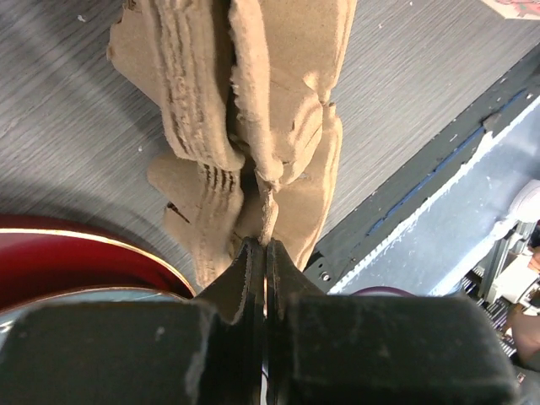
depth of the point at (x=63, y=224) 18.7 cm.
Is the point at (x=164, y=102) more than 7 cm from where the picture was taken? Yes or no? Yes
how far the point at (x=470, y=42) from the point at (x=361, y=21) Estimated: 16.5 cm.
